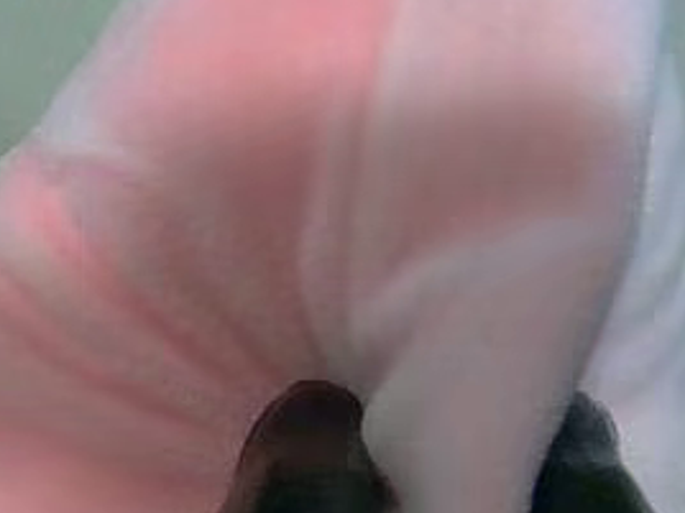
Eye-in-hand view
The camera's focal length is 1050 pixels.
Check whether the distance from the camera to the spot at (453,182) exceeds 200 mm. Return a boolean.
false
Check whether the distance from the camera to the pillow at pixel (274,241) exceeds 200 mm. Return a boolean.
false
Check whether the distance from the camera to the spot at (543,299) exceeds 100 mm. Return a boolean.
false
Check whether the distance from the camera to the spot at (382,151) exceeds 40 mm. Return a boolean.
true
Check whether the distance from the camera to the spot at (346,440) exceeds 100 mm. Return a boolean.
false
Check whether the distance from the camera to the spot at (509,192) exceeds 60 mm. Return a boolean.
true
